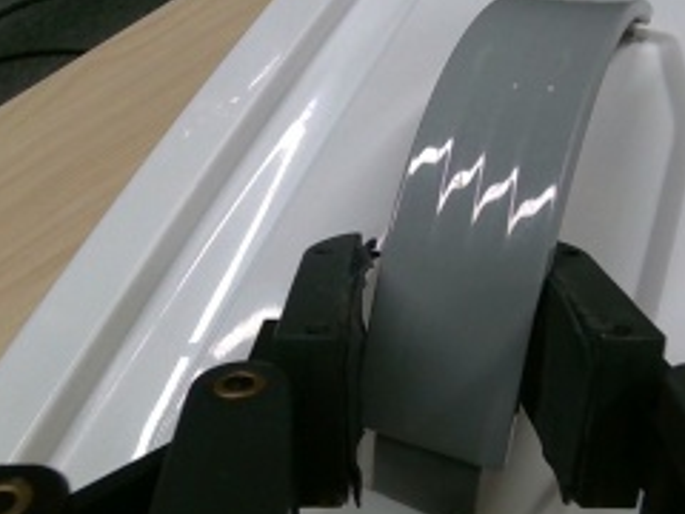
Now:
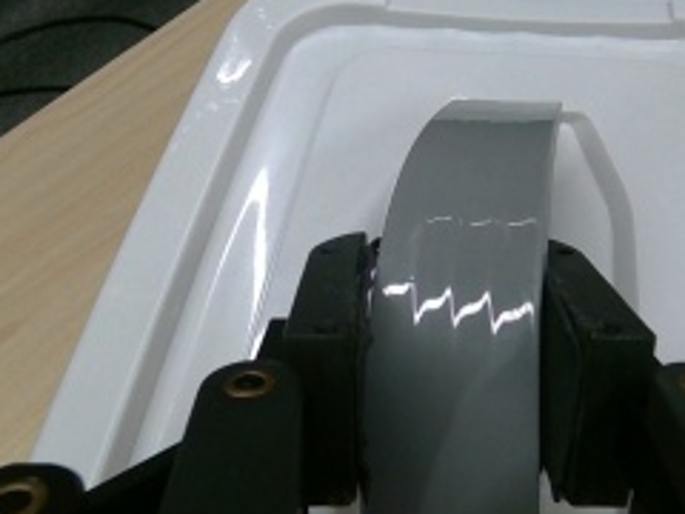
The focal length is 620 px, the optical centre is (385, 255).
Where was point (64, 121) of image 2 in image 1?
[120, 56]
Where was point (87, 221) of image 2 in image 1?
[144, 151]
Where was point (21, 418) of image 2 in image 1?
[81, 333]
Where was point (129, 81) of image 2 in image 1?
[185, 21]
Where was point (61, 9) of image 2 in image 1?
out of view
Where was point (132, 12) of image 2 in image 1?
out of view
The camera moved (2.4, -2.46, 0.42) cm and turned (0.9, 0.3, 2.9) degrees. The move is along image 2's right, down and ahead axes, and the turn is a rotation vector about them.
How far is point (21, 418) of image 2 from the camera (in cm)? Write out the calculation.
Same point in image 1: (81, 333)
Lens distortion: small
Without the rotation = (81, 333) rotated by (-0.9, -0.3, -2.9) degrees = (81, 359)
Parallax in x = 81 - 21 = 60 px
Pixels from centre = 81 - 385 = -304 px
Depth = (focal length × move right - pixels from centre × move ahead) / parallax = (620 × 2.4 - (-304) × 0.42) / 60 = (1488 - (-127.68)) / 60 = 1615.68 / 60 = 26.9 cm
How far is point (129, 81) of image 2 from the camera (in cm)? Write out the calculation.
Same point in image 1: (185, 21)
Lens distortion: small
Without the rotation = (185, 21) rotated by (-0.9, -0.3, -2.9) degrees = (171, 42)
Parallax in x = 171 - 129 = 42 px
Pixels from centre = 171 - 385 = -214 px
Depth = (focal length × move right - pixels from centre × move ahead) / parallax = (620 × 2.4 - (-214) × 0.42) / 42 = (1488 - (-89.88)) / 42 = 1577.88 / 42 = 37.6 cm
